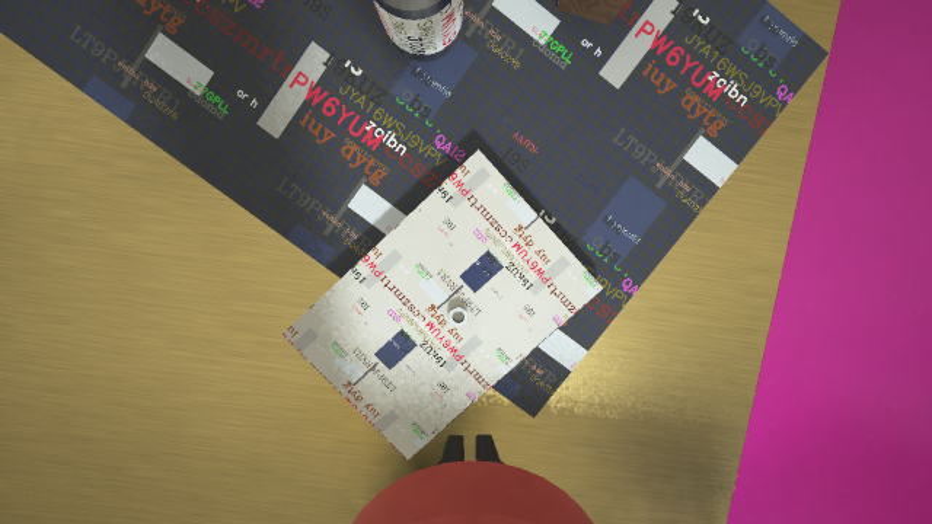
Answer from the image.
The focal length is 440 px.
TCP line-up move for the book: 3.8 centimeters to the left, 2.2 centimeters up
claw tip to the point at x=466, y=258 distance: 17.0 centimeters
end effector tip to the nut distance: 15.7 centimeters
hand lateral shift for the point at x=44, y=401: 33.0 centimeters to the left
forward distance from the jaw tips along the tool axis to the book: 16.2 centimeters
vertical aim offset for the point at x=586, y=219, gripper frame: 7.6 centimeters up
